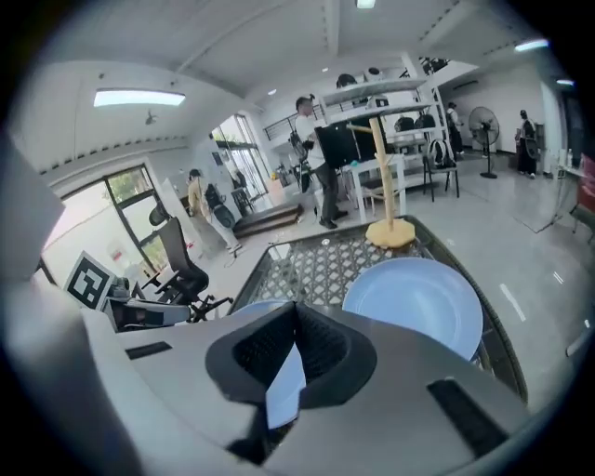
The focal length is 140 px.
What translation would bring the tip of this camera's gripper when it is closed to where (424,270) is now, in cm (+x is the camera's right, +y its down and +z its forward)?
(27.6, 2.2, 12.8)

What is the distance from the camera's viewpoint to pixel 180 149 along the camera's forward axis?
2.46 m

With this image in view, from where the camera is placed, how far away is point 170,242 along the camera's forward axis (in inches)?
39.90

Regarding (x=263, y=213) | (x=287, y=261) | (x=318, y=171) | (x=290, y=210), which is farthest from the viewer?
(x=263, y=213)

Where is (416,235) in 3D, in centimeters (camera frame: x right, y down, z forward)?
(36.5, 0.3, 36.0)

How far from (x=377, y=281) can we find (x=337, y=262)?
149mm

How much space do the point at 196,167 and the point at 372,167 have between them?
3.85 m

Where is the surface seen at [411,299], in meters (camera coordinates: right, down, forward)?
(0.226, 0.130, 0.220)

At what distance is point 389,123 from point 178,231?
3722 millimetres

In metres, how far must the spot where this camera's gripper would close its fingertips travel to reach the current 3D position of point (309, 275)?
0.32

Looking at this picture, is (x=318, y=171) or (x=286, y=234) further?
(x=286, y=234)

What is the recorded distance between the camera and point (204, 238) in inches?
100.64

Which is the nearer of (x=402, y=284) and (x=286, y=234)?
(x=402, y=284)

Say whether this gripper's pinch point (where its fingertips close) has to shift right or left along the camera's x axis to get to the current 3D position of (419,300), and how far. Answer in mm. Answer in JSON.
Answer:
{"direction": "right", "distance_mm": 245}

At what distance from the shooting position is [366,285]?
0.897 ft

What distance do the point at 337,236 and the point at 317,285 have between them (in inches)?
8.89

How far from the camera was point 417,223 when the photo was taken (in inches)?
15.20

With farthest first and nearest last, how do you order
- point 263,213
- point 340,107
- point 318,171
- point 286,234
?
point 340,107, point 263,213, point 286,234, point 318,171

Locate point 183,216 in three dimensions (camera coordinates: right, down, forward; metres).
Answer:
(-2.230, -0.363, 2.274)

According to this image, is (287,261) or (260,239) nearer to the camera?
(287,261)

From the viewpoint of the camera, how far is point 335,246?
483 mm

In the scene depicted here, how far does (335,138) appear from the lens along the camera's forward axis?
4.075 ft

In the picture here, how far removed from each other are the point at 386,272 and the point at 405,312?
95 mm

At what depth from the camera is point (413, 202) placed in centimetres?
169.9

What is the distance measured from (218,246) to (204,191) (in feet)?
4.09

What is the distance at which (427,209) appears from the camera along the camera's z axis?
1429 millimetres

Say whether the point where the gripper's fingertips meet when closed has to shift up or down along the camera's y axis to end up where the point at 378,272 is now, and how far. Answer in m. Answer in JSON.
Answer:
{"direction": "down", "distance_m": 0.032}
